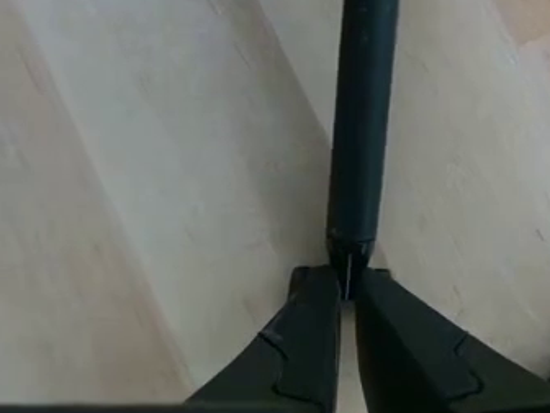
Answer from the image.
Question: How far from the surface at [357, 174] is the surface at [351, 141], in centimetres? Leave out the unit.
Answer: 0.6

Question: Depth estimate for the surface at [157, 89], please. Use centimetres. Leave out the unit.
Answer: 10.3

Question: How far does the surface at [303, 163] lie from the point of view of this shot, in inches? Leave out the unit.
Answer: 4.0

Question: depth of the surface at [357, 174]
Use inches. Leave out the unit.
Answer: 3.5

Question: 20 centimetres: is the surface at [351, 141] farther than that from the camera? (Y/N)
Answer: N

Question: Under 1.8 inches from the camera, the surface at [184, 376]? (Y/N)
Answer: N

